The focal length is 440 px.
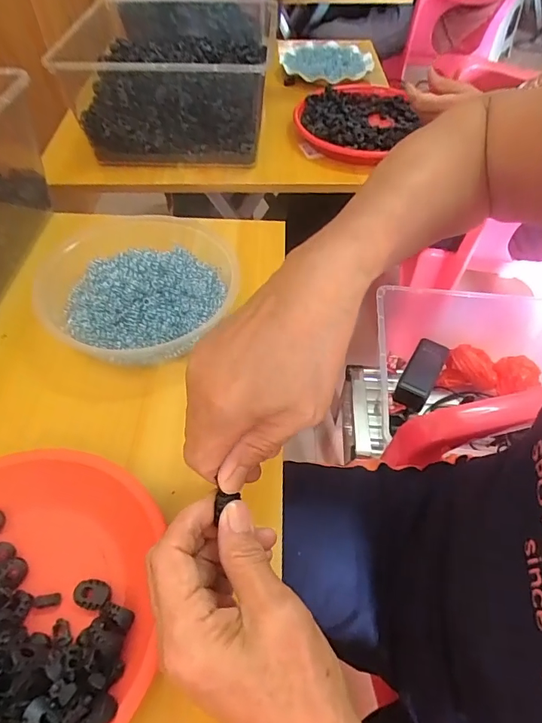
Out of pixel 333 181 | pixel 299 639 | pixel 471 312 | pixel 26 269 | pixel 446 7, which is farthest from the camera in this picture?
pixel 446 7

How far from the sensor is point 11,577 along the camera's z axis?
291 mm

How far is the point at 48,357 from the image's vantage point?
0.405 metres

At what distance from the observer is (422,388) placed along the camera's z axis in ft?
2.386

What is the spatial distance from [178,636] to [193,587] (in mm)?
21

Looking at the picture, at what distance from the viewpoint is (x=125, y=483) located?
31.5cm

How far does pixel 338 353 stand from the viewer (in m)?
0.221

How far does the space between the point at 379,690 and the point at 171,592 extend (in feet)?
1.207

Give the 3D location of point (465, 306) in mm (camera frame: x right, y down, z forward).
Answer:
(327, -93, 745)

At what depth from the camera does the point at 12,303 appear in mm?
437

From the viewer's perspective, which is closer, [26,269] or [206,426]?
[206,426]

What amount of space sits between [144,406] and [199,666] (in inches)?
9.12

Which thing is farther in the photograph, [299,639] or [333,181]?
[333,181]

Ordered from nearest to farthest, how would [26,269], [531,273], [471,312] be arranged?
[26,269]
[471,312]
[531,273]

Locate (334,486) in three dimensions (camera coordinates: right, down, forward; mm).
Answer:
(64, 125, 444)

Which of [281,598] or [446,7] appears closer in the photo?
[281,598]

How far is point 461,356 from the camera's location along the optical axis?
0.788 metres

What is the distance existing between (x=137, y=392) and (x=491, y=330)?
64.1 centimetres

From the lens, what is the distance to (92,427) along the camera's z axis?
1.220ft

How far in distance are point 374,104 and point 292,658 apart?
84.1 cm

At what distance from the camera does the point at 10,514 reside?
320 millimetres

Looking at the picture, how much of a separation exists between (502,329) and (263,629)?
728 mm

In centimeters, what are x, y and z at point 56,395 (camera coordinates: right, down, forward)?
(-18.7, 2.9, 38.8)
